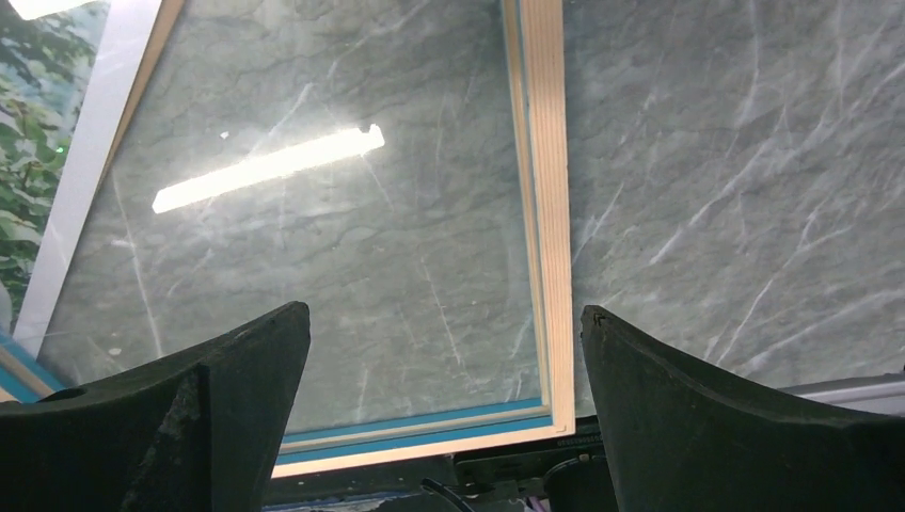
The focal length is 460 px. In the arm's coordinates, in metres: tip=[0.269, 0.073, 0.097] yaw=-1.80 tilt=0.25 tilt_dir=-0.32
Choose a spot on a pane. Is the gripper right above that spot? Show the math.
Pane: at (378, 235)
Spot straight below the gripper: (445, 183)
Gap right in the picture ≈ -0.035 m
Gap up in the picture ≈ -0.029 m
Picture right, in the arm's axes = (cos(yaw), sin(yaw)) = (cos(-1.80), sin(-1.80)) = (-0.227, -0.974)
Picture up, in the arm's axes = (-sin(yaw), cos(yaw)) = (0.974, -0.227)
Move = gap right * picture right + gap up * picture up = -0.035 * (-0.227, -0.974) + (-0.029) * (0.974, -0.227) = (-0.020, 0.041) m
Target = tip + move = (0.269, 0.073) + (-0.020, 0.041) = (0.249, 0.114) m
Length of the move = sqrt((-0.020)^2 + 0.041^2) = 0.046 m
Lined up (within 0.02 m)? 0.046 >= 0.02, so no
